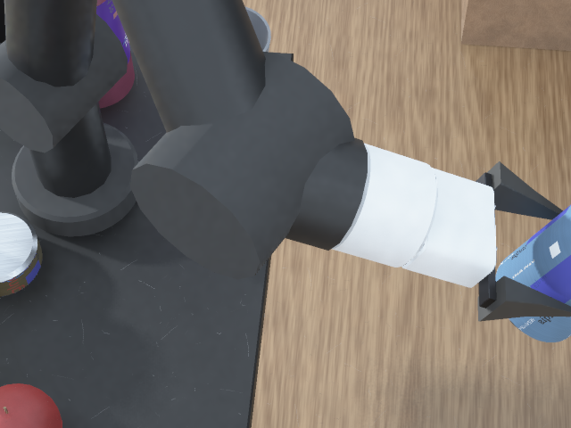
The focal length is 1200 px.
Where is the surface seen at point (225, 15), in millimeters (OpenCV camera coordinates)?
(-37, -122, 736)

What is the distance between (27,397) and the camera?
106.7 centimetres

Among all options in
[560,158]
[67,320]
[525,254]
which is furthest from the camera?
[560,158]

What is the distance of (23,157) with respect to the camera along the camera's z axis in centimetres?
125.8

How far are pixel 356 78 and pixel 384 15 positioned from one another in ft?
0.545

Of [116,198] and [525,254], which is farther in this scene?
[116,198]

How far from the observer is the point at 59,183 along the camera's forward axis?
3.969 feet

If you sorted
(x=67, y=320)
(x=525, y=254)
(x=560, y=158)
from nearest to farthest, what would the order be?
(x=525, y=254)
(x=67, y=320)
(x=560, y=158)

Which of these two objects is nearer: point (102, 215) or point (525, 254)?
point (525, 254)

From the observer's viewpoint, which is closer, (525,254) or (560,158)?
(525,254)

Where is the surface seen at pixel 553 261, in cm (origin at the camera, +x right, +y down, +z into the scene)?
(18.4, 3.3, 82.3)

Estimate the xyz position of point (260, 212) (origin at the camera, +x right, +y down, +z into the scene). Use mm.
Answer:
(-15, -1, 722)

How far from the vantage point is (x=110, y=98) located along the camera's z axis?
1.330 m

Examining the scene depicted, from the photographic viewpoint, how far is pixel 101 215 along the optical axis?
4.009 feet

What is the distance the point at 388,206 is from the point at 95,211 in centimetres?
52.1

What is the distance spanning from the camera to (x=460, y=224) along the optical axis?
0.802 m

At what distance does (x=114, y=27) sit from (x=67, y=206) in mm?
196

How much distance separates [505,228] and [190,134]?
4.464 feet

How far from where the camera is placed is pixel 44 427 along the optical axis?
1.059 meters

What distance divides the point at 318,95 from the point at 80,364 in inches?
20.32

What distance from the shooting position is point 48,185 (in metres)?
1.223

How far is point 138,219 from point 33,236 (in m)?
0.113

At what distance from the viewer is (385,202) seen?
76.7 centimetres
